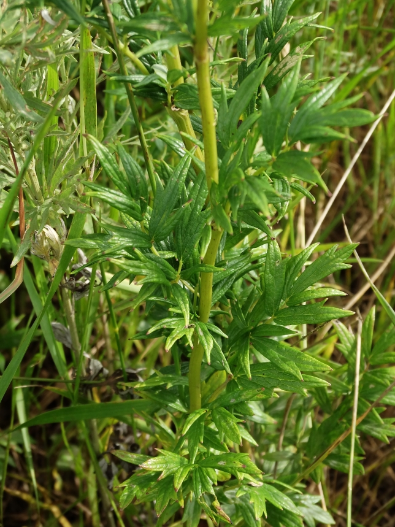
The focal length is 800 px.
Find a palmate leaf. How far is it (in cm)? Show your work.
Position in the image: (192, 219)
Opposite edges: (181, 261), (204, 173)
Apparent size = √((204 − 181)² + (261 − 173)²) = 91 px
True size ≈ 4.0 cm
Distance = focal length × true size ÷ apparent size = 800 × 4.0 ÷ 91 = 35.2 cm
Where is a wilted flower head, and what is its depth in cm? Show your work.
Position in the image: (48, 247)
Opposite edges: (43, 227), (54, 274)
Apparent size = √((54 − 43)² + (274 − 227)²) = 48 px
True size ≈ 2.5 cm
Distance = focal length × true size ÷ apparent size = 800 × 2.5 ÷ 48 = 41.7 cm
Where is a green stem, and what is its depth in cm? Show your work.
Position in the image: (202, 318)
Opposite edges: (191, 410), (214, 230)
Apparent size = √((214 − 191)² + (410 − 230)²) = 181 px
True size ≈ 8.4 cm
Distance = focal length × true size ÷ apparent size = 800 × 8.4 ÷ 181 = 37.1 cm
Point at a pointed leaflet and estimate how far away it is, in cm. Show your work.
Position in the image: (278, 113)
Opposite edges: (267, 151), (300, 59)
Apparent size = √((300 − 267)² + (151 − 59)²) = 98 px
True size ≈ 3.8 cm
Distance = focal length × true size ÷ apparent size = 800 × 3.8 ÷ 98 = 31.0 cm
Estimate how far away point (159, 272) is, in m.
0.35
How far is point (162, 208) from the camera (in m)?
0.36
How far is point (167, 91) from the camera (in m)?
0.35
